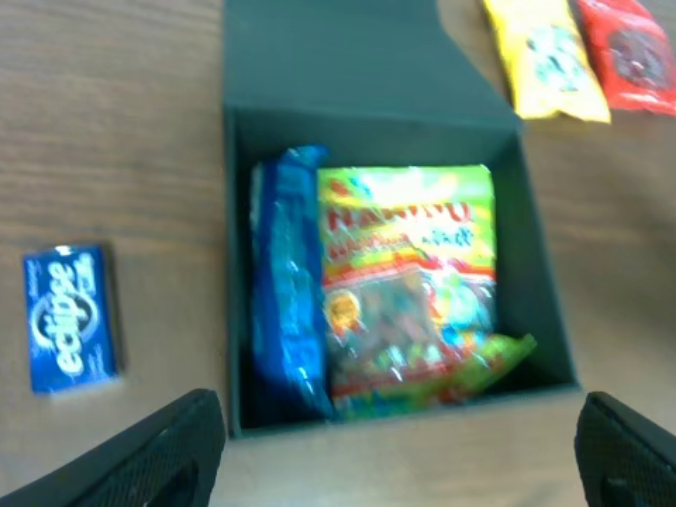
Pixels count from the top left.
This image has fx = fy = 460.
> Was the camera aimed too far right to have the blue Eclipse gum pack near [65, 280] centred?
Yes
> To carry something from the blue packet near [288, 295] over to the blue Eclipse gum pack, which direction in the camera image does the arm travel, right or left?
Left
